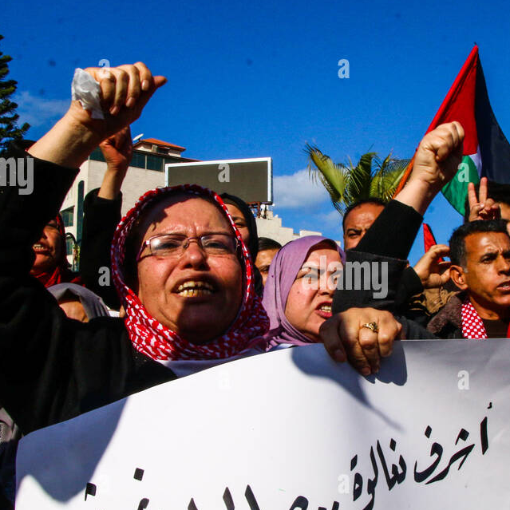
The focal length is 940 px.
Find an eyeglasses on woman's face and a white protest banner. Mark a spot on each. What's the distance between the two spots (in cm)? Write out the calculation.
Eyeglasses on woman's face: at (184, 241), depth ≈ 134.9 cm
White protest banner: at (288, 494), depth ≈ 106.8 cm
Offset in the image plane ≈ 35.1 cm
Depth offset = 134.9 - 106.8 = 28.1 cm
Straight-line distance = sqrt(offset in the image plane^2 + depth offset^2) = sqrt(35.1^2 + 28.1^2) = 45.0 cm
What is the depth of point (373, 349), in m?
1.135
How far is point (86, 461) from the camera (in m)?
1.046
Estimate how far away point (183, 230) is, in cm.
135.2
